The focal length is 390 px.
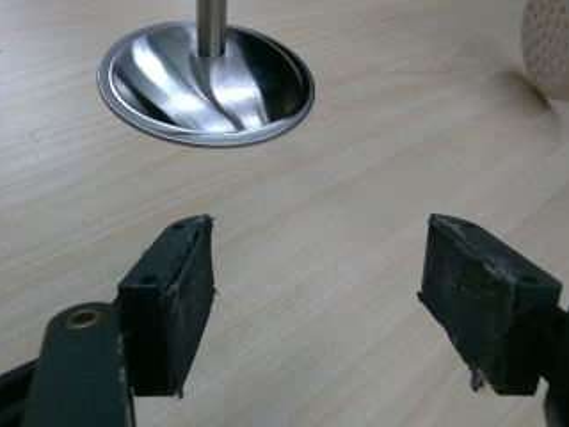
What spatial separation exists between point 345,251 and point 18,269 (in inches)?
5.81

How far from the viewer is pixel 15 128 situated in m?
0.212

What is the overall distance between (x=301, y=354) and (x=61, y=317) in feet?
0.364

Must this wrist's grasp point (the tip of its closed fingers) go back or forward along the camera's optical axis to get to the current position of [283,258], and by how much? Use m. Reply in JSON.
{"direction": "forward", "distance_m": 0.075}

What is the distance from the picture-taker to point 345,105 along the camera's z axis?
0.277 metres

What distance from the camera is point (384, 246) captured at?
0.203m

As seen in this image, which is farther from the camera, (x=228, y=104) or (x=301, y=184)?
(x=228, y=104)

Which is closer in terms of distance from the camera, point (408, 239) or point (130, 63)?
point (408, 239)

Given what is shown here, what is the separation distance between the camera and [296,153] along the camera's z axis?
0.237 metres

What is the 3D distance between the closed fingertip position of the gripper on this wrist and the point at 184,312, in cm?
4.9

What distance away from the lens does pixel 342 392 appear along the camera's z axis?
0.154 m

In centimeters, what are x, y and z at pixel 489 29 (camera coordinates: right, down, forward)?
(22.2, -19.9, 41.2)

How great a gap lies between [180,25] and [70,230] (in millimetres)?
188

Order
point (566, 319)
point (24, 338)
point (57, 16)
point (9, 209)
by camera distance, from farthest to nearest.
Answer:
point (57, 16), point (9, 209), point (24, 338), point (566, 319)

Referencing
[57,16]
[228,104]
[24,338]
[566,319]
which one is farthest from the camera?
[57,16]

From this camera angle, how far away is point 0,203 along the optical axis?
0.593ft

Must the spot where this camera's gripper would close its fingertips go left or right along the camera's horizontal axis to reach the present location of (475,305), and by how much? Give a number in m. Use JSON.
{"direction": "right", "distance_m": 0.028}

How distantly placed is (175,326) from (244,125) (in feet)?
0.601

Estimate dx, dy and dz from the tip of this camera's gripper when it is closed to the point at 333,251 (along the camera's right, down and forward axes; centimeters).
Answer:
(1.4, 1.2, 8.3)

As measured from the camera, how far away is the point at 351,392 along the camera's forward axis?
0.506 feet

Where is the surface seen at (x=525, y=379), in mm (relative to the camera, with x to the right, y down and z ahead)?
(45, 31, 71)

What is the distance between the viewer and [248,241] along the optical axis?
0.626 feet

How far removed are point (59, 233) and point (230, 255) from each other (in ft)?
0.256

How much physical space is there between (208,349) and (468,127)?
246 millimetres

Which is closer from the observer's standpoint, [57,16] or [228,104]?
[228,104]

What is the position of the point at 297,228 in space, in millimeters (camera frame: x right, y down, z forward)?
(7, 8, 201)

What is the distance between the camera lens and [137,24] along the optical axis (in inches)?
11.79
